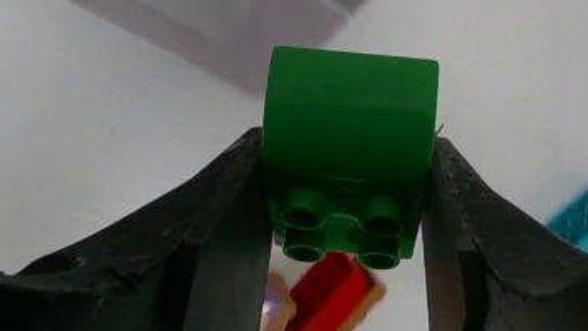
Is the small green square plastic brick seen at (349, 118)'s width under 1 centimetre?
no
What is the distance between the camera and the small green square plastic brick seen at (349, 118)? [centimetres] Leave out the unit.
12.0
